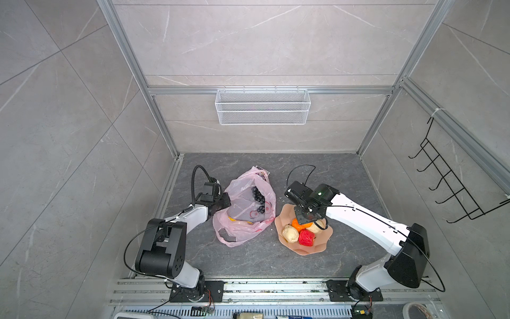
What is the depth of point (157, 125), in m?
1.068
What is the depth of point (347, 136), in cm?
118.0
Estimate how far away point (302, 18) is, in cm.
73.2
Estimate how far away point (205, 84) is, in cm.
92.4
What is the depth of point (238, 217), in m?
0.953
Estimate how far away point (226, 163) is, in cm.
118.2
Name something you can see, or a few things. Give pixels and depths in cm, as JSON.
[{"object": "aluminium base rail", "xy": [415, 298], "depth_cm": 74.6}, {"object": "white wire mesh basket", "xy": [230, 110], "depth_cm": 95.5}, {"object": "black wire hook rack", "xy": [472, 209], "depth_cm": 59.4}]
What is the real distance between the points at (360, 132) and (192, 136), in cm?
100.6
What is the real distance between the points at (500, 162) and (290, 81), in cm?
76.3
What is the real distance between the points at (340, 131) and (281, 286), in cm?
88.4
